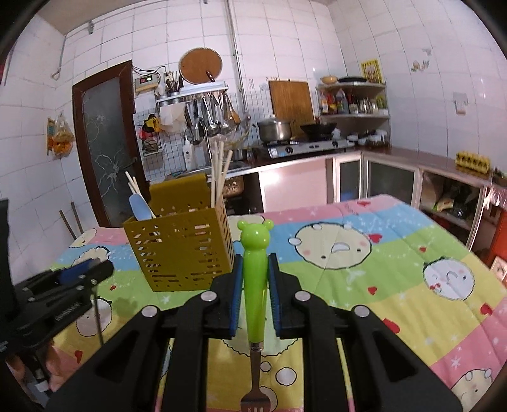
To reach the cartoon-print cloth at column 374, row 252, the pot at column 273, row 129 would have to move horizontally in the image, toward the right.
Looking at the image, the cartoon-print cloth at column 374, row 252 is positioned relative to the pot at column 273, row 129 in this vertical direction: down.
In terms of distance from the viewer, the pot at column 273, row 129 is, compared with the cartoon-print cloth at column 374, row 252, farther.
